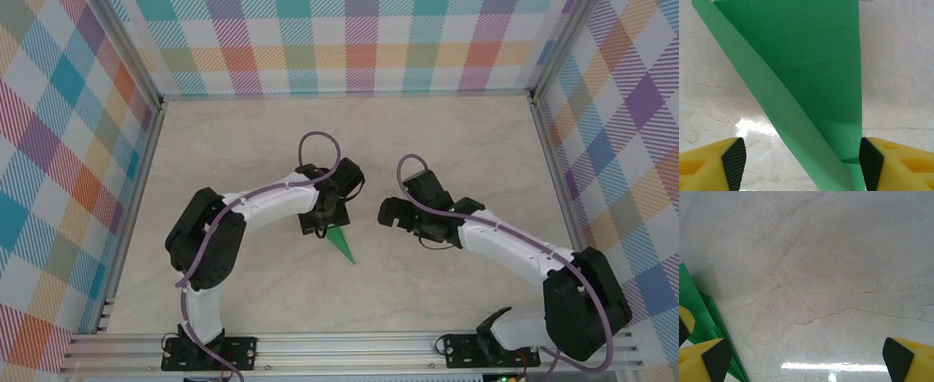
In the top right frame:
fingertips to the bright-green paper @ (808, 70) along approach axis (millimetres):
34
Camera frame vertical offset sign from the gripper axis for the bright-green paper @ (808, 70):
up
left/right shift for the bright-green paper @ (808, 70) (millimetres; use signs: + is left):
-4
